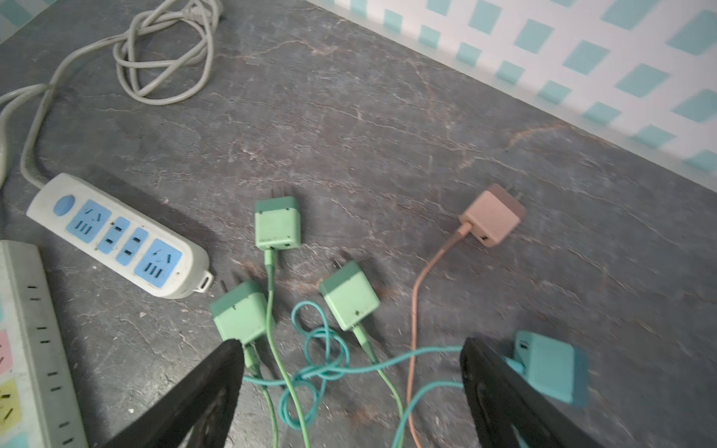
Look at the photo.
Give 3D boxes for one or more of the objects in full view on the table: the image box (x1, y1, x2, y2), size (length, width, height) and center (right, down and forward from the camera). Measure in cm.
- white power strip: [27, 173, 214, 299]; [19.6, 5.4, 3.2]; [-23.8, 1.2, 25.1] cm

